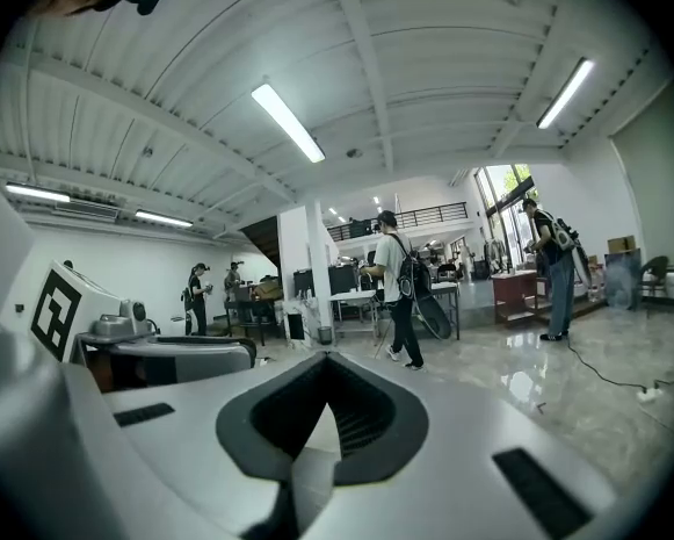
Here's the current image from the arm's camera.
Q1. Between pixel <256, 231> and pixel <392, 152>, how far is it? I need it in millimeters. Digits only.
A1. 4239

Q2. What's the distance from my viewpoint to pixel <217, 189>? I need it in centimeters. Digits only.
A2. 308.7

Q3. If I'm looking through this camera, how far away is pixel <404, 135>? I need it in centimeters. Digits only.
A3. 225.3

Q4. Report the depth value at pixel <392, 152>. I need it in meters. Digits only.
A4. 2.866

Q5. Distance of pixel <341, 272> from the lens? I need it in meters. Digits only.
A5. 3.944

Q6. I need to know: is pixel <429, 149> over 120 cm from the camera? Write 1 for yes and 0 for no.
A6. 1

